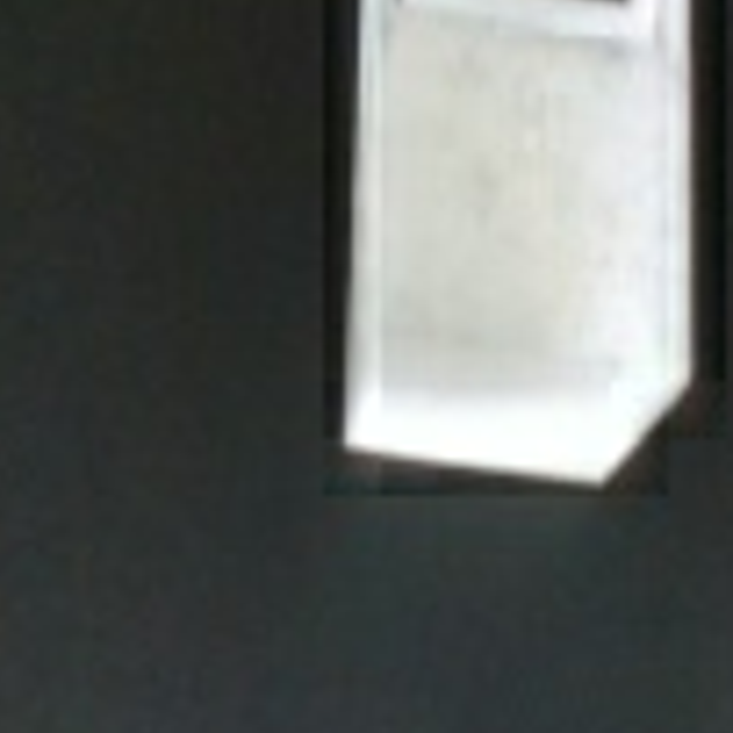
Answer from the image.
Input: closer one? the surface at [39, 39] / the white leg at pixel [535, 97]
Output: Of the surface at [39, 39] and the white leg at pixel [535, 97], the shallower in depth is the white leg at pixel [535, 97].
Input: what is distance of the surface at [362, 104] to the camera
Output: The image puts the surface at [362, 104] at a depth of 10.7cm.
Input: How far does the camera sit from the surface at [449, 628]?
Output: The range from the camera to the surface at [449, 628] is 12.7cm.
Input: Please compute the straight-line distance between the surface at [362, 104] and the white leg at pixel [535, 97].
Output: The distance separating the surface at [362, 104] and the white leg at pixel [535, 97] is roughly 1.6cm.
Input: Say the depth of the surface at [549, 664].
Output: The distance from the camera to the surface at [549, 664] comes out to 12.7cm.
